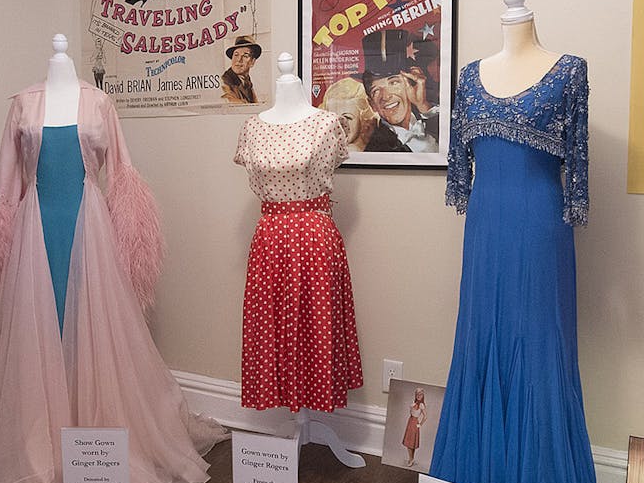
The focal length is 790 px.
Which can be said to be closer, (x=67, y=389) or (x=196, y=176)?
(x=67, y=389)

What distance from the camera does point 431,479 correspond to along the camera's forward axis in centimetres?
211

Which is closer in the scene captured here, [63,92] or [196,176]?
[63,92]

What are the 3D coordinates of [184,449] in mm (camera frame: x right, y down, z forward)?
(-488, 728, 2794)

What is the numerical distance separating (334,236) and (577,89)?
3.00 ft

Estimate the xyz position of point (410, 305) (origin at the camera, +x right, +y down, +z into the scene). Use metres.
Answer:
(0.31, 0.23, 2.89)

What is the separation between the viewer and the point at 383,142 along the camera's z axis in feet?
9.34

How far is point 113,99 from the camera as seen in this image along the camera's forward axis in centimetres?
341

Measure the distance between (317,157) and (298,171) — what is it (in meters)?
0.08

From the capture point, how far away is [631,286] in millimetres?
2545

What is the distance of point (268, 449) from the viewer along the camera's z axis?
2370 millimetres

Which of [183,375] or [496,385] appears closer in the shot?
[496,385]

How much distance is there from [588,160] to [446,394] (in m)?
0.81

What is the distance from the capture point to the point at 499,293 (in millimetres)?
2201

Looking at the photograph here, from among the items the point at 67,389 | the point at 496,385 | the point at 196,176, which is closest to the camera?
the point at 496,385

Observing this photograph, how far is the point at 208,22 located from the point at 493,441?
76.5 inches

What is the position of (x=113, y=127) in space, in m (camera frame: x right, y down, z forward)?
(-0.74, -0.40, 2.71)

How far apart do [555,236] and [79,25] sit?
236 cm

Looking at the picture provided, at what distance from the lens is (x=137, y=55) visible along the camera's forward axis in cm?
332

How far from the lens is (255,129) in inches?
104

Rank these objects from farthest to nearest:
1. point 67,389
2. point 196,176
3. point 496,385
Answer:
point 196,176, point 67,389, point 496,385

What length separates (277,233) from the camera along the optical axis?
8.56ft

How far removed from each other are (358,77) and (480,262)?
97cm
